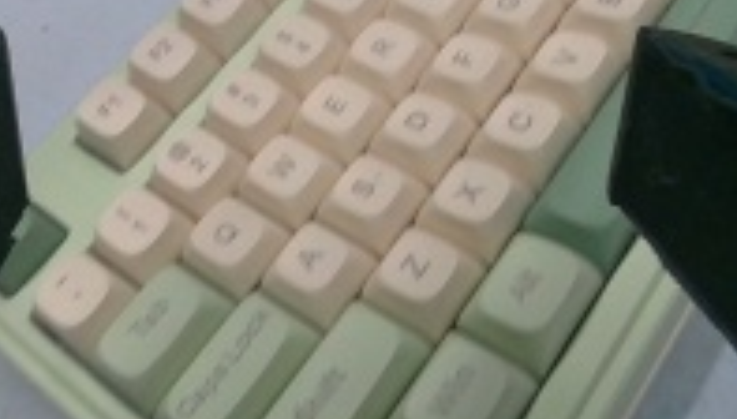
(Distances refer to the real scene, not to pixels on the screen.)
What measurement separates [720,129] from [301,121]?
0.10m

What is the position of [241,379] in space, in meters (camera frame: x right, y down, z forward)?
(-0.024, 0.031, 0.151)

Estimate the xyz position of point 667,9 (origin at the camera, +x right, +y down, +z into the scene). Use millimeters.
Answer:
(65, -44, 182)

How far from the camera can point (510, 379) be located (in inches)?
5.64

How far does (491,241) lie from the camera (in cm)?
15.8

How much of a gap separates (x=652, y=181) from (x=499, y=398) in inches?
2.17

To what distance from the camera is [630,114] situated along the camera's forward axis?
0.336 ft

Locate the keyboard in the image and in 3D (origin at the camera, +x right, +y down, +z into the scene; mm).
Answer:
[454,57], at (19, -34, 181)

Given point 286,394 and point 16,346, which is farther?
point 16,346

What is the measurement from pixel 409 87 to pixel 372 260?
0.143 feet

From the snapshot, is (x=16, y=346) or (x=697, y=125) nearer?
(x=697, y=125)

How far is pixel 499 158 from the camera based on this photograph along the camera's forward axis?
16.7 centimetres

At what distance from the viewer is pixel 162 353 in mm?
157

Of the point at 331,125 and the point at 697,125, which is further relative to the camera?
the point at 331,125

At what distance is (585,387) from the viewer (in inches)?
5.79

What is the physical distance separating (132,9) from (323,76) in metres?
0.11

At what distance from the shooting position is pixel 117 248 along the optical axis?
0.17 m

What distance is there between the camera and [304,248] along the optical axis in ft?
0.54
